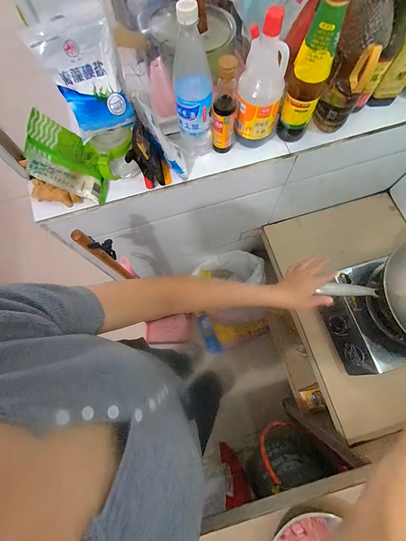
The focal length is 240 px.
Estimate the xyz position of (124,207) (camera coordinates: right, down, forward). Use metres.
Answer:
(-0.181, -0.145, 0.561)

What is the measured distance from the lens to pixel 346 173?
72.7cm

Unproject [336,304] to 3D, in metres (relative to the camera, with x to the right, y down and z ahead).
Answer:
(0.391, 0.100, 0.715)

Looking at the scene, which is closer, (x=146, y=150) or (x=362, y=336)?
(x=146, y=150)

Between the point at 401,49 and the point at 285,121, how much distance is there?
9.71 inches

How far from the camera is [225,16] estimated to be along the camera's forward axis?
0.539 meters

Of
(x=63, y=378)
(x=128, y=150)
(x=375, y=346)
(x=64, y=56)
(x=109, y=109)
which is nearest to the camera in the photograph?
(x=63, y=378)

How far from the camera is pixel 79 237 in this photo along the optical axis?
45.0 cm

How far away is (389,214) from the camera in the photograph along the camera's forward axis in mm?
875

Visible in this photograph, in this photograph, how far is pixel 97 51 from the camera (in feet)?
1.209

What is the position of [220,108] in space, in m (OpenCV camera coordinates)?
(0.034, -0.313, 0.473)

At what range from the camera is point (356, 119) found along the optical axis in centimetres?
59.1

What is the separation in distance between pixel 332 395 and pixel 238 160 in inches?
28.32

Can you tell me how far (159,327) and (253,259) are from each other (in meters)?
0.707

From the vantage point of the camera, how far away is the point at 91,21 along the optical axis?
0.335 meters

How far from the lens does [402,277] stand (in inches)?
26.52

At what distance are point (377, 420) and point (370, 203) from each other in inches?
27.77

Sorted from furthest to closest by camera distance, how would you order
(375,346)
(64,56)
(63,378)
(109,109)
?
1. (375,346)
2. (109,109)
3. (64,56)
4. (63,378)

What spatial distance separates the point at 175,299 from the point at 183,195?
0.952 ft

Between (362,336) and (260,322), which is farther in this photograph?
(260,322)

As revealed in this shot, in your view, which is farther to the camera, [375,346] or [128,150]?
[375,346]

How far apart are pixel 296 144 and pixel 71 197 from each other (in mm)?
516

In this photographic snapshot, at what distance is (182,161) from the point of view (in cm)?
51.6
